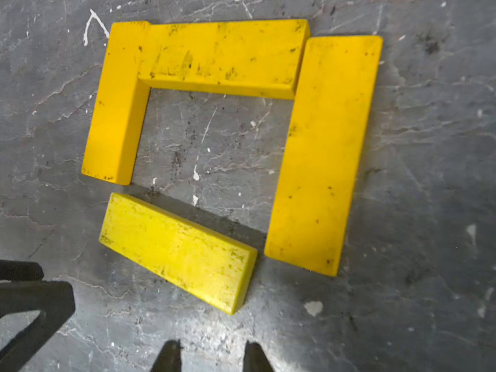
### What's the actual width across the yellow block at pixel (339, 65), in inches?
1.1 inches

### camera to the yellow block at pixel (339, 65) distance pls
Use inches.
4.6 inches

